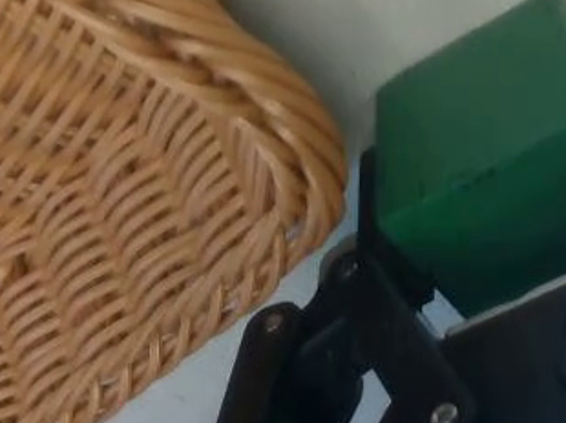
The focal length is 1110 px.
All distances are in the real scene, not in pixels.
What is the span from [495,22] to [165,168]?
0.081 metres

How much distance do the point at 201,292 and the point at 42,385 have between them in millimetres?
64

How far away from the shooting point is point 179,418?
36.7 centimetres

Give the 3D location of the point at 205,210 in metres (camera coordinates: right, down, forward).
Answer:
(-0.017, 0.000, 0.243)

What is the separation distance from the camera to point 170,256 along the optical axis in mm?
249

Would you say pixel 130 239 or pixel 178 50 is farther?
pixel 130 239

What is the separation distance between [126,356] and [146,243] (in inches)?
1.03

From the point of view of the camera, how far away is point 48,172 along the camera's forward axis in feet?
0.930

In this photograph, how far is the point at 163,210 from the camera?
25.6 cm

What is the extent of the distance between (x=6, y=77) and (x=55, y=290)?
5.5cm

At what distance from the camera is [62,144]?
0.276 metres

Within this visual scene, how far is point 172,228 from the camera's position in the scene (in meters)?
0.253

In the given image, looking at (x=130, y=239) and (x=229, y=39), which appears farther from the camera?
(x=130, y=239)

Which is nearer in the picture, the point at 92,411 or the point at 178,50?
the point at 178,50

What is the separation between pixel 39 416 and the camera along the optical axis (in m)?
0.274

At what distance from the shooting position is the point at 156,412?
0.366 meters

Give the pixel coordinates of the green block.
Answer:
(497, 172)

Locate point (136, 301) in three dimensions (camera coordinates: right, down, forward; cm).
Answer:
(-3.4, 2.1, 25.6)
